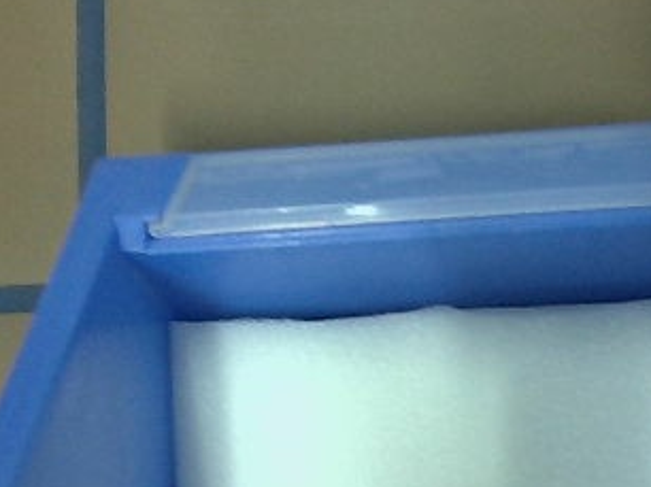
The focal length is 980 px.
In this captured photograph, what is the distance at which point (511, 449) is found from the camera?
11.34 inches

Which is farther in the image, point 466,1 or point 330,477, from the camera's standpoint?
point 466,1

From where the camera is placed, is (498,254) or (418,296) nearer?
(498,254)

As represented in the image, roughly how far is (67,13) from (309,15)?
0.084m

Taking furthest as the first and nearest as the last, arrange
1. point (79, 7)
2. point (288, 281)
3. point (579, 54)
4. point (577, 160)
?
point (79, 7), point (579, 54), point (288, 281), point (577, 160)

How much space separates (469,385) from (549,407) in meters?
0.025

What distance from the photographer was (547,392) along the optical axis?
28.8cm

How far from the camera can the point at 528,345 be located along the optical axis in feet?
0.952

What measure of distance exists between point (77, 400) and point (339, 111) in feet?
0.464

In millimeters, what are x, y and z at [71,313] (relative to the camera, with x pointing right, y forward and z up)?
(-62, 251, -18)

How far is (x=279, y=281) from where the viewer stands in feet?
0.947

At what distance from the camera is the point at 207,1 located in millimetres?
351

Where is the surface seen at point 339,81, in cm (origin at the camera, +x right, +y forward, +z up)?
(0.5, 34.2, 5.4)

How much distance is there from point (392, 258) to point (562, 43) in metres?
0.109

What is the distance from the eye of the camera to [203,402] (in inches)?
11.93

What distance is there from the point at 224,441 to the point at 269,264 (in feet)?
0.197

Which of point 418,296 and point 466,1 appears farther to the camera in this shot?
point 466,1

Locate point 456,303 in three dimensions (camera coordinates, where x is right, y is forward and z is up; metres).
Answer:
(0.040, 0.297, -0.018)

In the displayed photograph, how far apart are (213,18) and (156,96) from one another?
1.31 inches

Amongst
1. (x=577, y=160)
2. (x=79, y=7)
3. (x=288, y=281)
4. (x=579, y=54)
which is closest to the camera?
(x=577, y=160)

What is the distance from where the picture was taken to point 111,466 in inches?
10.37

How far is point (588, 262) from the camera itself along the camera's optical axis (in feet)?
0.900

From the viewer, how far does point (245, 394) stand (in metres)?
0.301
